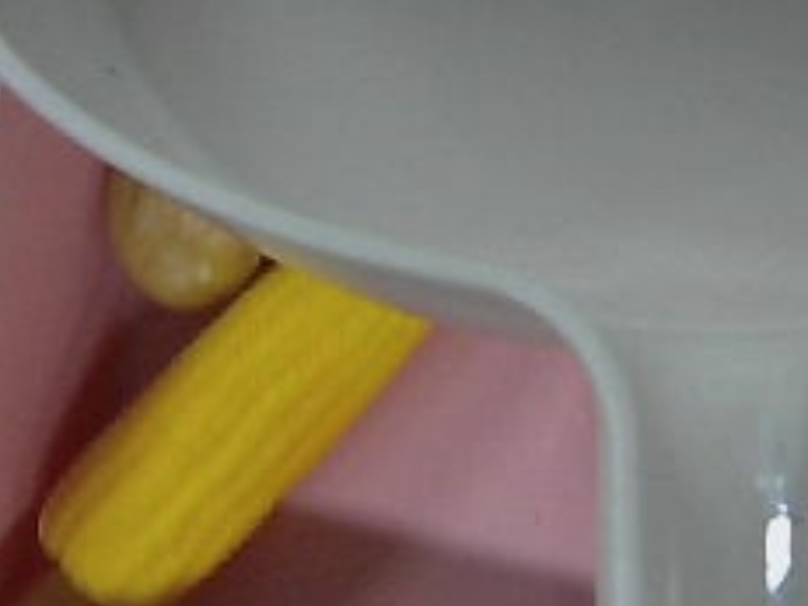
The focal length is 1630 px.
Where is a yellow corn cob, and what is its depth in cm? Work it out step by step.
Pixel: (246, 411)
Edges: (133, 407), (254, 528)
Span in the image = √((254 - 133)² + (528 - 407)²) = 171 px
Physical span ≈ 4.9 cm
Distance = focal length × physical span / span in the image = 1630 × 4.9 / 171 = 46.7 cm
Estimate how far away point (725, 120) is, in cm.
23.5
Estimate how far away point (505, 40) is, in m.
0.239
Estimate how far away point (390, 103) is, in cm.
23.3
